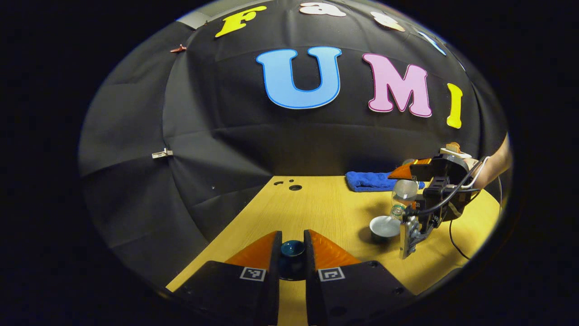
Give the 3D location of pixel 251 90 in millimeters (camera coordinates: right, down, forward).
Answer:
(-157, -343, 500)

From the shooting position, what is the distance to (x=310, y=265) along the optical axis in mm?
68

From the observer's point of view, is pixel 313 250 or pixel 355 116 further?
pixel 355 116

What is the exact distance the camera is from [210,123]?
0.59m

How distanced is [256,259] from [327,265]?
4.7cm

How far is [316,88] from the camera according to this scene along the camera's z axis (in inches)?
18.30

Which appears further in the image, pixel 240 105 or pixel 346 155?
pixel 346 155

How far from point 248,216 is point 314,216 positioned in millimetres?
205

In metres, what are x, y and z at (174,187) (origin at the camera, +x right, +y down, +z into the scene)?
(-0.499, 0.110, 0.466)

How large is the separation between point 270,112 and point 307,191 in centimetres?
39.4

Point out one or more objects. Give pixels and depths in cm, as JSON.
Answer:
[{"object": "dark lid", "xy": [292, 250], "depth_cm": 9.7}, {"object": "blue towel", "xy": [368, 181], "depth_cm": 53.4}, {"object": "table", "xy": [325, 212], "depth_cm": 41.4}]

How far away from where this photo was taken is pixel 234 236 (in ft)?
1.04

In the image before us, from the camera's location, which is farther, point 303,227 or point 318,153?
point 318,153

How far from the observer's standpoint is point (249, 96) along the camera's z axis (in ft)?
1.69

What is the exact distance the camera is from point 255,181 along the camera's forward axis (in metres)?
0.72

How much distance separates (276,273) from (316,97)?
56.5 cm

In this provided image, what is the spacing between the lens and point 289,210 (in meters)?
0.45

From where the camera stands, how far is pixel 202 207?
1.911 ft
